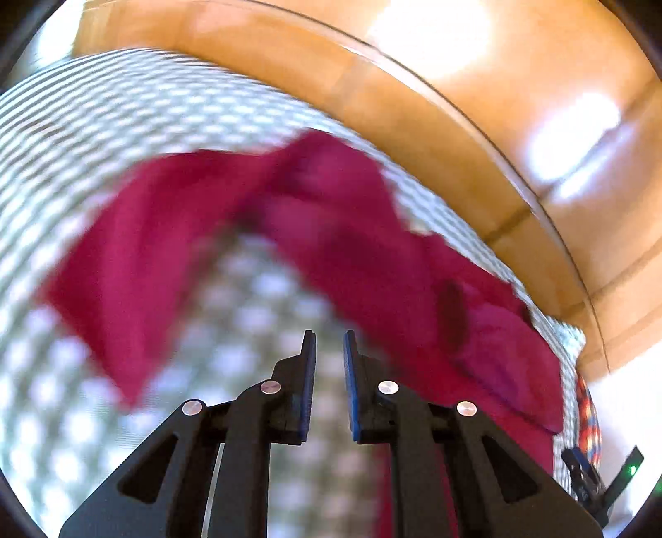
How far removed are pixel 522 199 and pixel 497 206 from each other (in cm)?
5.9

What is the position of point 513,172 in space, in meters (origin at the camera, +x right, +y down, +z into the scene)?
(0.331, -0.188, 0.342)

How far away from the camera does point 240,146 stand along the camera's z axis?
20.7 cm

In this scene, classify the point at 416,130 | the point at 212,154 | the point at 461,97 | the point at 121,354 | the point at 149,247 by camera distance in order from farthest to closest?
the point at 416,130 > the point at 461,97 > the point at 212,154 > the point at 149,247 > the point at 121,354

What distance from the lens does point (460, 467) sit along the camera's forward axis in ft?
0.15

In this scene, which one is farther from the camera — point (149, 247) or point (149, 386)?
point (149, 247)

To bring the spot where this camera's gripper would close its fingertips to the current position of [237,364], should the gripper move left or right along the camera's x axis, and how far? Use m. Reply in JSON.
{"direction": "left", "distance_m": 0.046}

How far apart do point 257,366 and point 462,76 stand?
46.0cm

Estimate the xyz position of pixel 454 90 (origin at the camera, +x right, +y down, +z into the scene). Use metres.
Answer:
(0.199, -0.299, 0.288)

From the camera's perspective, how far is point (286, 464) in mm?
98

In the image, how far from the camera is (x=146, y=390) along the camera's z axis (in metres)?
0.09

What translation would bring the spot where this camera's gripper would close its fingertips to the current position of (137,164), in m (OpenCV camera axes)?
(-0.144, -0.119, 0.006)

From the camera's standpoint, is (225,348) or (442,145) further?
(442,145)

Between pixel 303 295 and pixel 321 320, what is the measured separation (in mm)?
19

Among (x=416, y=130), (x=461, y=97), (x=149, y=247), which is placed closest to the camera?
(x=149, y=247)

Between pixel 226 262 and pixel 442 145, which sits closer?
pixel 226 262

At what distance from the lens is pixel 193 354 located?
0.11 m

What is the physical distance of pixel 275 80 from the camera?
1.177 feet

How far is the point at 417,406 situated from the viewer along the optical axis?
0.06 metres

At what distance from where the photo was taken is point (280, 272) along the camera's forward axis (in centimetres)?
15.7

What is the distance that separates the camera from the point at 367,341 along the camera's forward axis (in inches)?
6.72

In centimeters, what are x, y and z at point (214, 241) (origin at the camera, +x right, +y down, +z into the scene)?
(-7.1, -2.2, 14.4)

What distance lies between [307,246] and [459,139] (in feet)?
1.19

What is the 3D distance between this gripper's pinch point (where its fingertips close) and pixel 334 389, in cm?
2.9

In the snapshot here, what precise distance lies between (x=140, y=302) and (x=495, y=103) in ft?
1.63

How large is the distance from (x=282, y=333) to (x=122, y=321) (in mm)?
89

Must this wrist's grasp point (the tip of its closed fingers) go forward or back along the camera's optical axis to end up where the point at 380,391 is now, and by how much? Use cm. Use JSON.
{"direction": "back", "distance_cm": 5.9}
